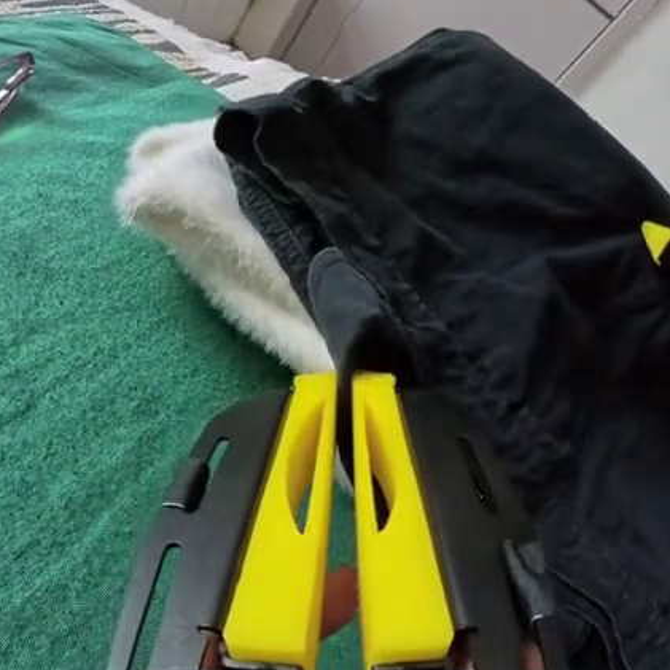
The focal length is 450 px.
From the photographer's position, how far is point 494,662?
5.3 cm

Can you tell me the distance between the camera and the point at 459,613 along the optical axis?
0.061 meters

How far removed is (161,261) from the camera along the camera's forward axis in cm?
25.3

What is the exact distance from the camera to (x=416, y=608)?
0.063m

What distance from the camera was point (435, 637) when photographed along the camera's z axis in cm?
5.8

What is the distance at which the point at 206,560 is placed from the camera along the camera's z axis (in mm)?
69

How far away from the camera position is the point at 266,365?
24.3 cm

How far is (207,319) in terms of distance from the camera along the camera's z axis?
0.801ft
